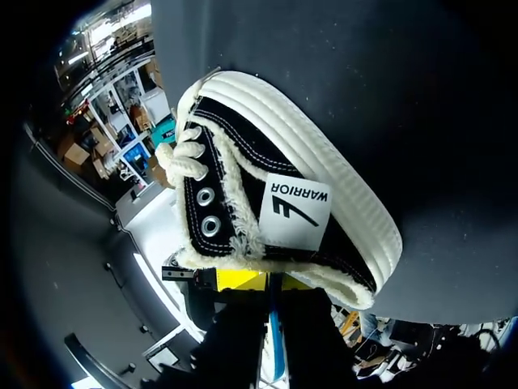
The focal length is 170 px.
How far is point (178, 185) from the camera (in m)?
0.095
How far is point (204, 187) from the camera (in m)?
0.093
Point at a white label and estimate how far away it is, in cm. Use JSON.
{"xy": [295, 207], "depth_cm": 8.3}
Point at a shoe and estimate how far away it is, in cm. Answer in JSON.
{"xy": [245, 138], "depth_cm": 9.6}
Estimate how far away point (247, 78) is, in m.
0.099
